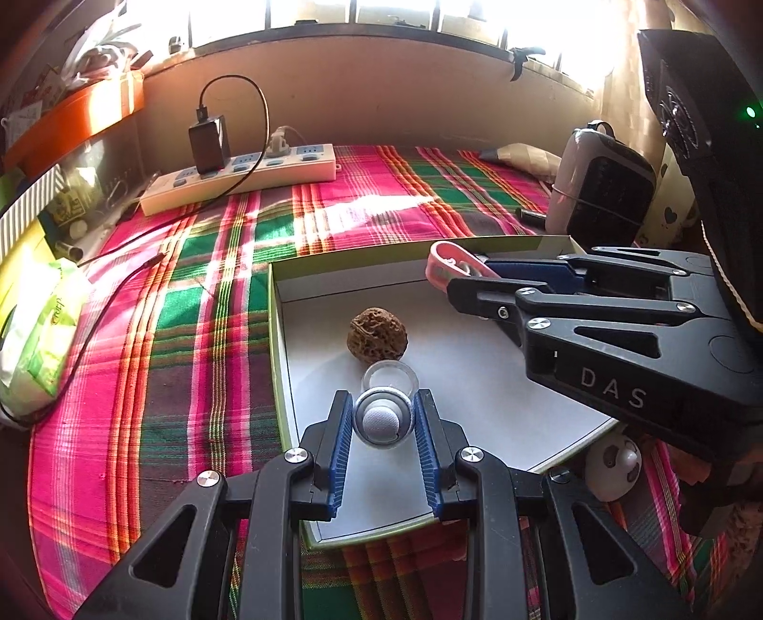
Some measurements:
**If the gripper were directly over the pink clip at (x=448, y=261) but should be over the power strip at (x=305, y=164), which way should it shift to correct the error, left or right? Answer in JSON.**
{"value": "left"}

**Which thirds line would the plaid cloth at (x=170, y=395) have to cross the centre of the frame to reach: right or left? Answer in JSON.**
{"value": "right"}

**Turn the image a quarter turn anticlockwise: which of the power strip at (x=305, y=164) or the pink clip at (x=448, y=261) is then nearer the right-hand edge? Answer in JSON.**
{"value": "the pink clip"}

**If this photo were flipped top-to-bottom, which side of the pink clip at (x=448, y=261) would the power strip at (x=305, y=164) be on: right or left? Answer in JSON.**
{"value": "left"}

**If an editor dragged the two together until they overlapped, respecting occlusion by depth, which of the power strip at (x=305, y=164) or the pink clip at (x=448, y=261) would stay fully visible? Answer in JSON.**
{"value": "the pink clip"}

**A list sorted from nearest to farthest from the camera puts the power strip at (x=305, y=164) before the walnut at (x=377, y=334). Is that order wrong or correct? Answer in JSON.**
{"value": "wrong"}

